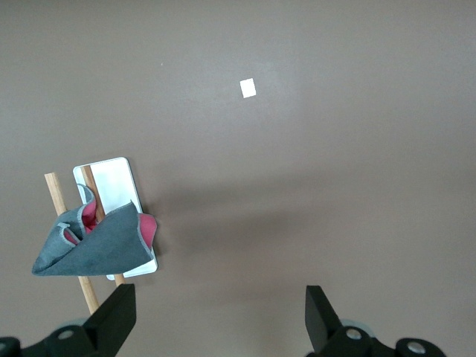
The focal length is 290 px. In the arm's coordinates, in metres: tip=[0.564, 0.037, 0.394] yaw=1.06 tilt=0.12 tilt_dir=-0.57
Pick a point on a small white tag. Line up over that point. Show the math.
Small white tag: pixel (248, 89)
Where the gripper would land: (236, 170)
Offset right in the image ≈ 0.026 m
Offset up in the image ≈ 0.151 m
Image right, in the arm's axes = (cos(yaw), sin(yaw)) = (cos(1.06), sin(1.06)) = (0.489, 0.872)
Image up, in the arm's axes = (-sin(yaw), cos(yaw)) = (-0.872, 0.489)
Move = offset right × image right + offset up × image up = 0.026 × (0.489, 0.872) + 0.151 × (-0.872, 0.489) = (-0.119, 0.097) m
Target = tip + move = (0.564, 0.037) + (-0.119, 0.097) = (0.445, 0.134) m
Length of the move = √((-0.119)² + 0.097²) = 0.154 m
Lined up to begin with (within 0.02 m)? 0.154 ≥ 0.02, so no
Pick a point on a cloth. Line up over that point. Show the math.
Cloth: pixel (83, 247)
Where the gripper would land: (236, 170)
Offset right in the image ≈ -0.216 m
Offset up in the image ≈ -0.077 m
Image right, in the arm's axes = (cos(yaw), sin(yaw)) = (cos(1.06), sin(1.06)) = (0.489, 0.872)
Image up, in the arm's axes = (-sin(yaw), cos(yaw)) = (-0.872, 0.489)
Move = offset right × image right + offset up × image up = -0.216 × (0.489, 0.872) + (-0.077) × (-0.872, 0.489) = (-0.038, -0.226) m
Target = tip + move = (0.564, 0.037) + (-0.038, -0.226) = (0.526, -0.189) m
Length of the move = √((-0.038)² + (-0.226)²) = 0.229 m
Lined up to begin with (within 0.02 m)? 0.229 ≥ 0.02, so no
